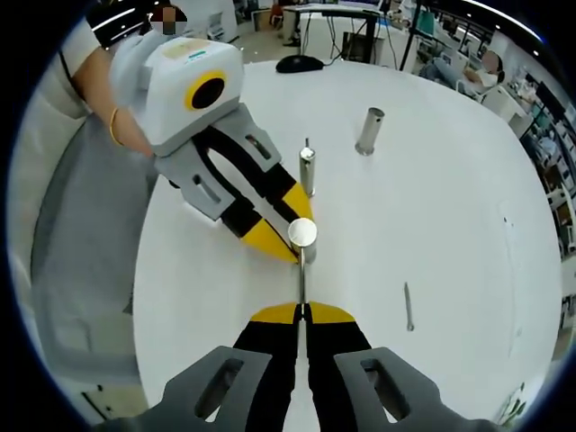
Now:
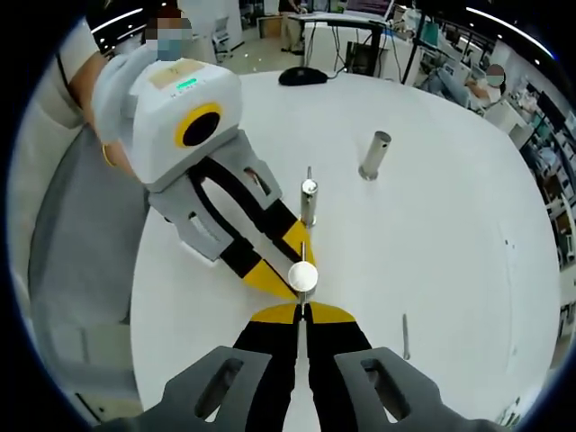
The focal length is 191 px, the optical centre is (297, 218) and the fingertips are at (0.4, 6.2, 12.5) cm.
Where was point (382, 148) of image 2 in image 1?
[376, 122]
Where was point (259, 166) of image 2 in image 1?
[260, 133]
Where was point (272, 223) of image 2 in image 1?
[271, 184]
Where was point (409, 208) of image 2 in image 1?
[405, 181]
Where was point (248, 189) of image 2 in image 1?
[249, 154]
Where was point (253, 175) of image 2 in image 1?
[254, 142]
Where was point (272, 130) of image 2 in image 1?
[270, 112]
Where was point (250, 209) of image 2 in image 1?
[251, 174]
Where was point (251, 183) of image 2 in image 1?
[252, 148]
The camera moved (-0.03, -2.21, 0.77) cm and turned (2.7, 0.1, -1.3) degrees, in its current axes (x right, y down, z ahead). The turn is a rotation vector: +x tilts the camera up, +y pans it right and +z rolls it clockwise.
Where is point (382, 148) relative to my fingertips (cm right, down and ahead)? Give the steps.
Same point in image 1: (376, 122)
Lens distortion: too large to triangulate
Depth ≈ 18.1 cm
Right of the camera ≈ 9.1 cm
Down from the camera ≈ -7.6 cm
Offset = (right, down, depth) - fingertips = (9.1, -7.6, 18.1) - (0.4, 6.2, 12.5) = (8.7, -13.8, 5.6) cm
If I closed now, would that point be between the fingertips? no
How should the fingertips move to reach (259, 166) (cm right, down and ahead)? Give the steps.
Same point in image 1: (260, 133)
Lens distortion: too large to triangulate
Depth ≈ 13.6 cm
Right of the camera ≈ -2.8 cm
Down from the camera ≈ -3.9 cm
Offset = (right, down, depth) - fingertips = (-2.8, -3.9, 13.6) - (0.4, 6.2, 12.5) = (-3.2, -10.1, 1.1) cm
If I closed now, would that point be between the fingertips? no
